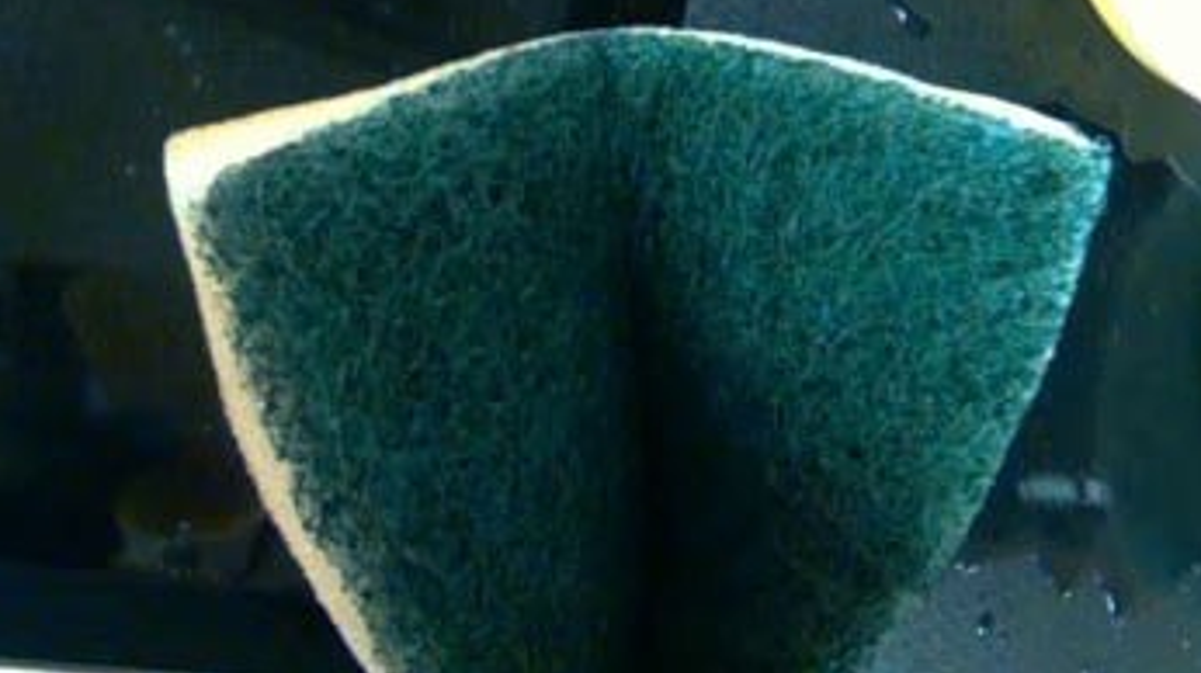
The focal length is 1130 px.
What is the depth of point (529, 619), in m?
0.073
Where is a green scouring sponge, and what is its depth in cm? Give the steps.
Pixel: (633, 275)
Endpoints: (325, 602), (861, 67)
Span in the image = √((861 − 325)² + (602 − 67)²) = 757 px
Actual span ≈ 4.8 cm
Depth = focal length × actual span / span in the image = 1130 × 4.8 / 757 = 7.2 cm
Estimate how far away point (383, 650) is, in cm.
6.8
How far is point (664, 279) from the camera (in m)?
0.079
